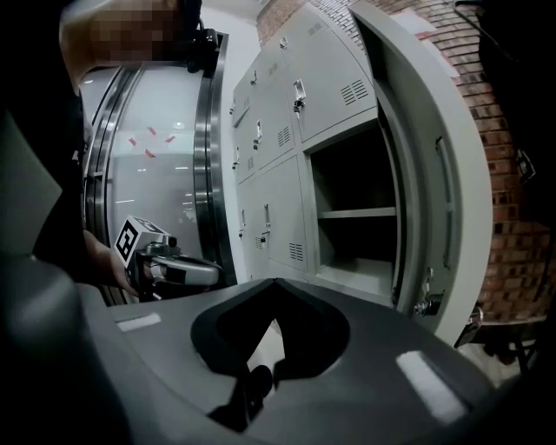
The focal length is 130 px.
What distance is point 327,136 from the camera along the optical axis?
12.74 inches

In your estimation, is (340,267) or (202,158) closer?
(340,267)

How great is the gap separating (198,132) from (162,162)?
368 mm

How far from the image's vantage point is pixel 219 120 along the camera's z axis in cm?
80.5

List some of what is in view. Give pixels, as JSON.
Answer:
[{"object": "door", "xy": [434, 182]}, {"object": "brick wall", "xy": [512, 173]}]

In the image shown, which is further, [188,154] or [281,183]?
[188,154]

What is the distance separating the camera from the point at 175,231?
2.689 ft

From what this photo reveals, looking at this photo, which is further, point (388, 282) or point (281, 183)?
point (281, 183)

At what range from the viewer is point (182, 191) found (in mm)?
837

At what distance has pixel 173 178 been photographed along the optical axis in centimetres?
80.1

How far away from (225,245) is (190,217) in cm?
35.2

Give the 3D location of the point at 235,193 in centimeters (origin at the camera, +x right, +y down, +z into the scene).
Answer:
(-29.5, -19.1, 88.0)

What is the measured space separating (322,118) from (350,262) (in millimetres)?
518

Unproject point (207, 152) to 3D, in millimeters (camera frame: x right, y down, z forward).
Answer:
(-532, -512, 849)

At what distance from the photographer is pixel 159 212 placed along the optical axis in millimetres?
759

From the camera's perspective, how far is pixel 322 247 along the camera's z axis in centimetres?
46.2

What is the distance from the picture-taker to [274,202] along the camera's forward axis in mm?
556

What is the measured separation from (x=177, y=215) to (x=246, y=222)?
1.777 feet
